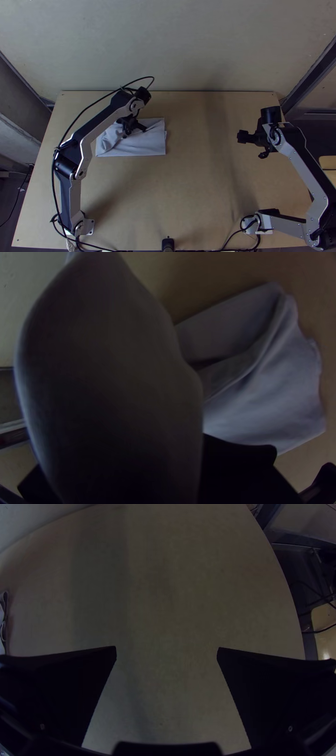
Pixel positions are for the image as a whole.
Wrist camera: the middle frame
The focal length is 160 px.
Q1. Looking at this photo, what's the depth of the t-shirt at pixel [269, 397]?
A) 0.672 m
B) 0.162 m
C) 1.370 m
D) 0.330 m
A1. B) 0.162 m

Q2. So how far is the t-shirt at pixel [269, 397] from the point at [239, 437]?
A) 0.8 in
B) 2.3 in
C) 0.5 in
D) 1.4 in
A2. B) 2.3 in

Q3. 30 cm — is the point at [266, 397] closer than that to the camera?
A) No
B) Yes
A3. B) Yes

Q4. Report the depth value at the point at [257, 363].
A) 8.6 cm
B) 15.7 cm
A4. B) 15.7 cm

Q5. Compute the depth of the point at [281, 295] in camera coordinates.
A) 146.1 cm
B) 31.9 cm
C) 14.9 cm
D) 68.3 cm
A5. C) 14.9 cm

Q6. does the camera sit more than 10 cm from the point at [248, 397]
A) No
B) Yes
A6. B) Yes

